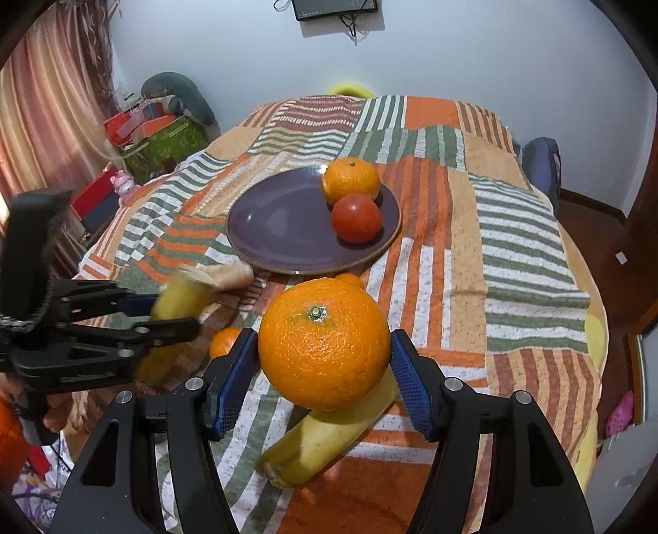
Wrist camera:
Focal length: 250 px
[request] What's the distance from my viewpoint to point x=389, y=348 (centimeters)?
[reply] Point x=389, y=348 sits about 10.5 cm away.
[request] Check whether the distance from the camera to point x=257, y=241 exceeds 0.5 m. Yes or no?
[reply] no
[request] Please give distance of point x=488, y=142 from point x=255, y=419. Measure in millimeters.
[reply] About 535 mm apart.
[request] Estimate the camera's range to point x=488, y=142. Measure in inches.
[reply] Point x=488, y=142 sits about 13.9 in away.
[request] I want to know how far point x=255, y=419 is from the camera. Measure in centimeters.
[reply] That's 15.4 cm.
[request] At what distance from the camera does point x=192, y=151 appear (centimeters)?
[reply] It's 136.8 cm away.
